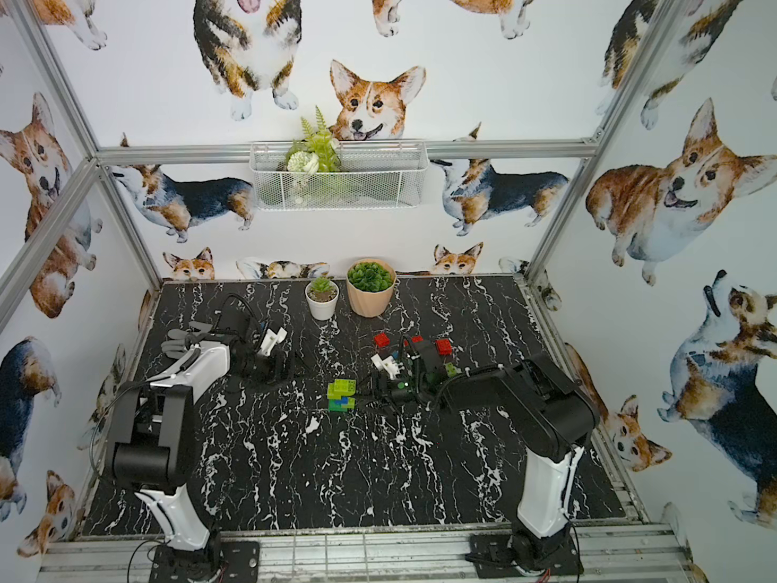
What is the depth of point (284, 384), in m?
0.933
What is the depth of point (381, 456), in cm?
88.9
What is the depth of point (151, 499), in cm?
52.5
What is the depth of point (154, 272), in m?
1.223
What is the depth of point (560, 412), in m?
0.538
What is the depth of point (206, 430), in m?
0.929
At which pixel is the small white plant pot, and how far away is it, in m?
(322, 295), 1.099 m
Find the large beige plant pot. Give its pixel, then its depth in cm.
(370, 283), 107.1 cm
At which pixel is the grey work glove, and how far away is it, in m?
(174, 346), 1.079 m
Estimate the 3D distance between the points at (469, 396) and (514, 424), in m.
0.126
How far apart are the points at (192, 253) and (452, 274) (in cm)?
82.4
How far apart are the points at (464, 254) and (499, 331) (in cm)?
27.1
